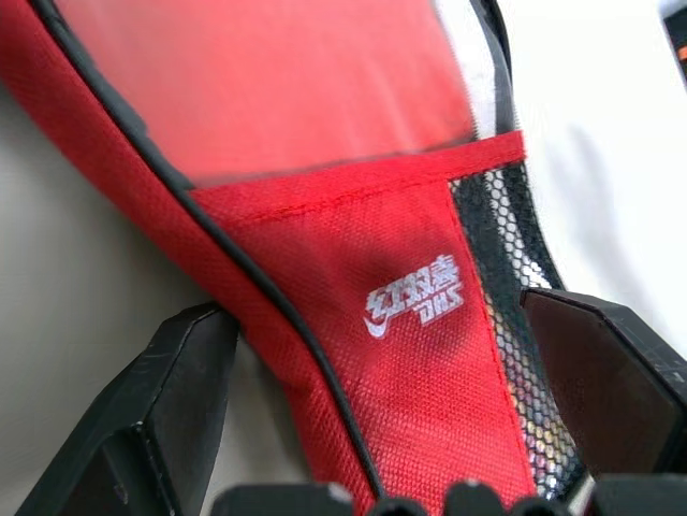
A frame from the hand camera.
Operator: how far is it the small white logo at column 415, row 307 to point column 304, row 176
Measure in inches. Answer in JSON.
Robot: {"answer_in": 1.8}
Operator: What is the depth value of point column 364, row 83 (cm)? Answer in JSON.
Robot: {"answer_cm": 12.7}
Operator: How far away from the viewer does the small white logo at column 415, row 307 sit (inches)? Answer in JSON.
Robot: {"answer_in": 4.4}
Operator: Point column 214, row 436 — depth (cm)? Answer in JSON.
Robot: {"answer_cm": 7.8}
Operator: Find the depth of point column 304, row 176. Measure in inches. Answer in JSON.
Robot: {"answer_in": 4.0}
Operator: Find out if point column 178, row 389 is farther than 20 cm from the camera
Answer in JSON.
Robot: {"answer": false}
